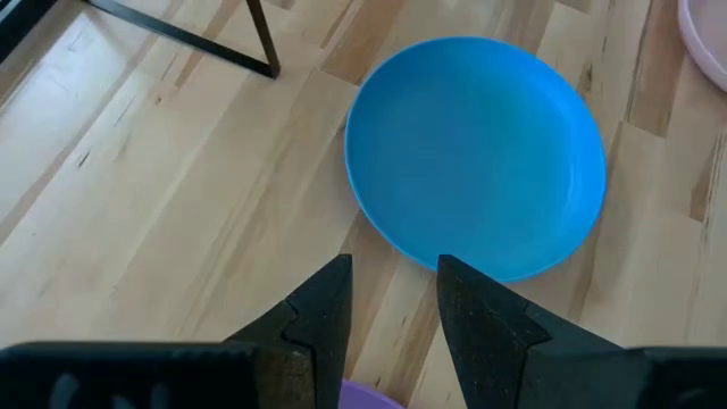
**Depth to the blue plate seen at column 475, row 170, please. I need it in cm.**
29.8 cm

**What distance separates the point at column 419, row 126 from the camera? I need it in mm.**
304 mm

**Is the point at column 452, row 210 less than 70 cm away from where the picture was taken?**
yes

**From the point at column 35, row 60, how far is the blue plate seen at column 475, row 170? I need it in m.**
0.376 m

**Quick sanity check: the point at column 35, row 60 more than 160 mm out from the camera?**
yes

